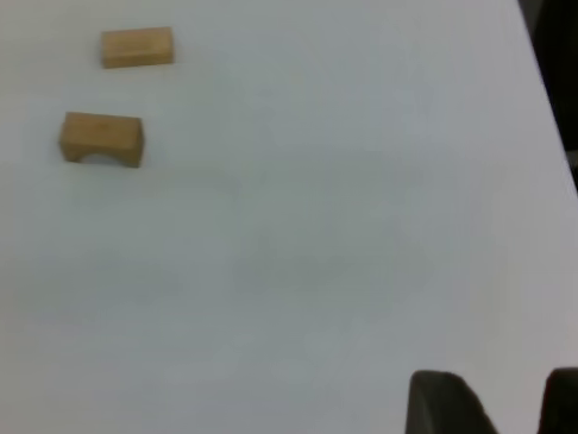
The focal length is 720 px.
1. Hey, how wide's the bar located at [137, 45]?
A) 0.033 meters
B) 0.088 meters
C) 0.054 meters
A)
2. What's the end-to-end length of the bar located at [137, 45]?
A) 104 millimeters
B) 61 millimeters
B)
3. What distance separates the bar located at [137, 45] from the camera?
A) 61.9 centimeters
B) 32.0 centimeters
A)
